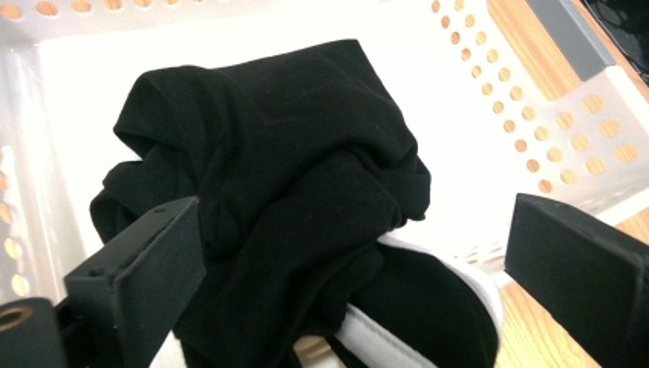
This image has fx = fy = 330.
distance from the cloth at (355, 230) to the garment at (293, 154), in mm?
roughly 37 mm
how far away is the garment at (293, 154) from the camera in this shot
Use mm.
It's roughly 115 mm from the lens.
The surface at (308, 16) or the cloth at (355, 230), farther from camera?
It's the surface at (308, 16).
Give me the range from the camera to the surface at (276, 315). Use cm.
It's 8.0 cm away.
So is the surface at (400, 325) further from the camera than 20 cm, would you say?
No
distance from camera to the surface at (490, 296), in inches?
That's 4.1 in.
